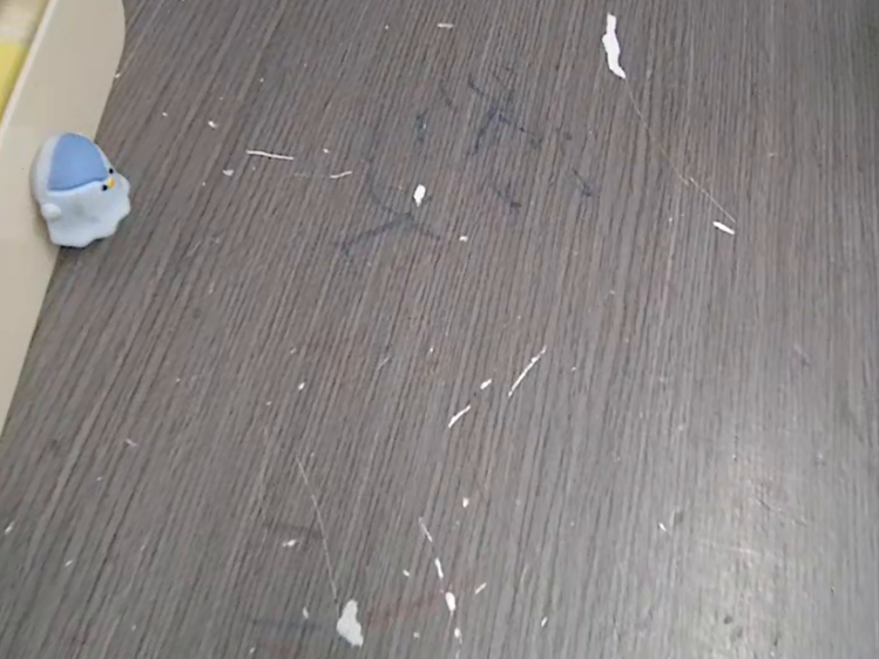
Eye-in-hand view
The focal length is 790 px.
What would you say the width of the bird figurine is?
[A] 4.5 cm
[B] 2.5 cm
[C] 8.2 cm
B
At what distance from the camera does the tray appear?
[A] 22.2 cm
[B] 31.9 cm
A
